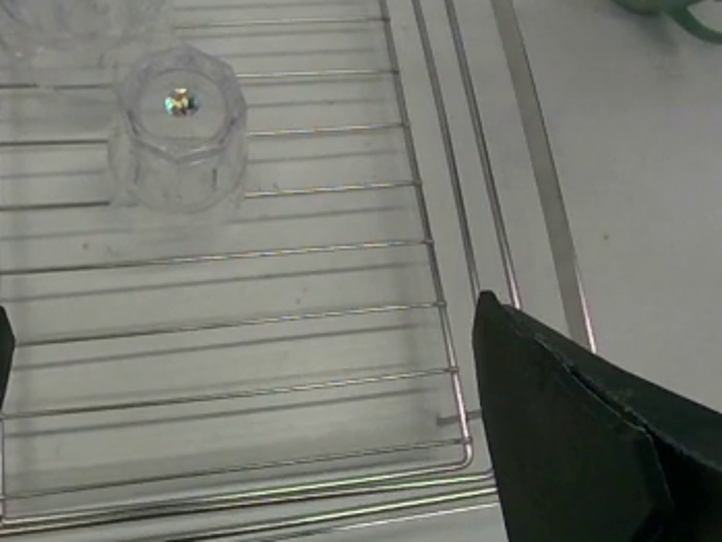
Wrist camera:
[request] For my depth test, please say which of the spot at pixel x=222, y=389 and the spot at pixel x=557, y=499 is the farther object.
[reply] spot at pixel x=222, y=389
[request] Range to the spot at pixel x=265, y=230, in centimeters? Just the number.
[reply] 38.3
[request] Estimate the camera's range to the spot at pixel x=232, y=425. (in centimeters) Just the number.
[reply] 35.5
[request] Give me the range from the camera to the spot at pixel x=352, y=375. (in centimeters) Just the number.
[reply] 37.3
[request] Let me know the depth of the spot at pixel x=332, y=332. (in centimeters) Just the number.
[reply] 37.6
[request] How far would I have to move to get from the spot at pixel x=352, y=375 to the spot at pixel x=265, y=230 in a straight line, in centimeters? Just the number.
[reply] 7.9
